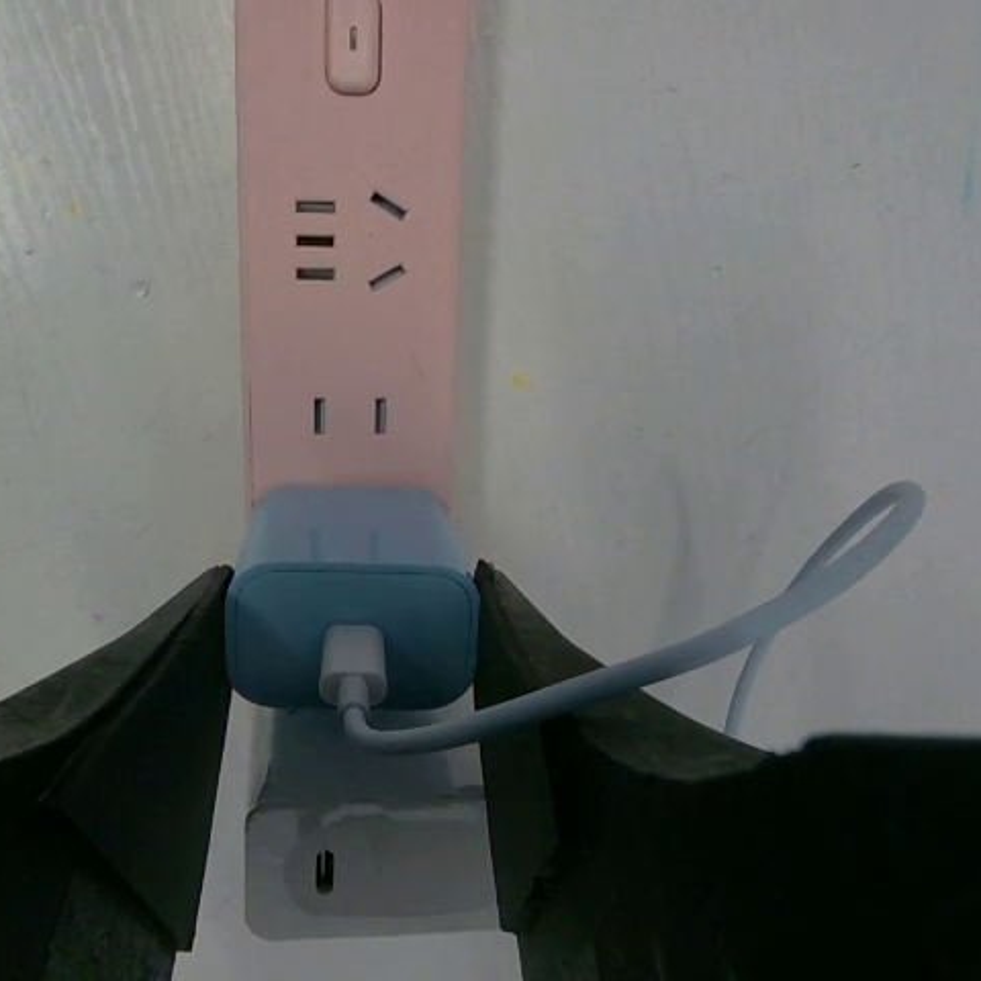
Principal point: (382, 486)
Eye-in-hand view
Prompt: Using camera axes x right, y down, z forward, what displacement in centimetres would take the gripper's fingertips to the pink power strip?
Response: -0.1, -9.4, -0.1

